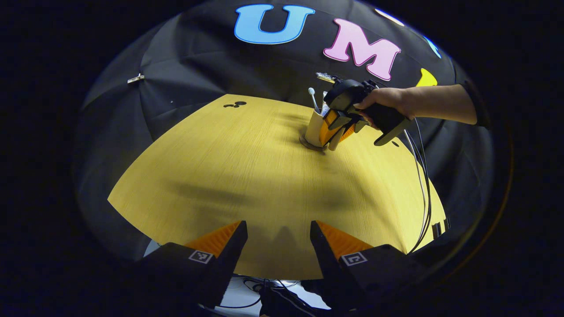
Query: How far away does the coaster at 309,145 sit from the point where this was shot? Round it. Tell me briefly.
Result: Depth: 39 cm.
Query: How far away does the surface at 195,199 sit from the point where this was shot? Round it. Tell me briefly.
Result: Depth: 21 cm.
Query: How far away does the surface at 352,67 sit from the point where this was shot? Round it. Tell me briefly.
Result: Depth: 43 cm.
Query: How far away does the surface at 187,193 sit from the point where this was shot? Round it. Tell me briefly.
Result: Depth: 21 cm.
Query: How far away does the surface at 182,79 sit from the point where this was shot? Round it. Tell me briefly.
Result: Depth: 45 cm.
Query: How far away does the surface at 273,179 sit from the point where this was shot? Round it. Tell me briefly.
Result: Depth: 28 cm.
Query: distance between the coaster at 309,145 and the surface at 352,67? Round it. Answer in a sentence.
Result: That's roughly 48 cm.
